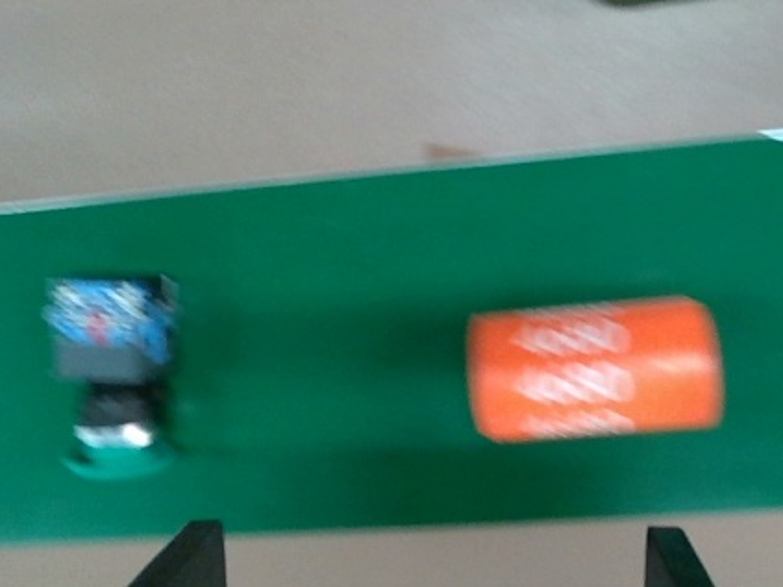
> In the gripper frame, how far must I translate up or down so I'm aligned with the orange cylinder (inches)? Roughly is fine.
up 1 in
